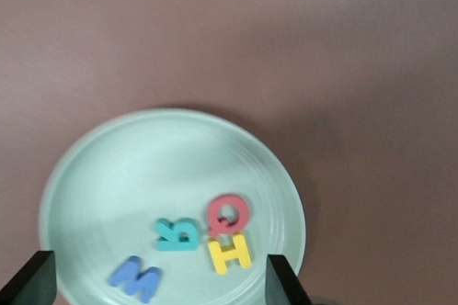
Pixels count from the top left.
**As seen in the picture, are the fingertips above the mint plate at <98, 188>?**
No.

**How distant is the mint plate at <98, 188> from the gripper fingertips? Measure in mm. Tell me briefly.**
Distance from the claw tips to the mint plate at <98, 188> is estimated at 134mm.

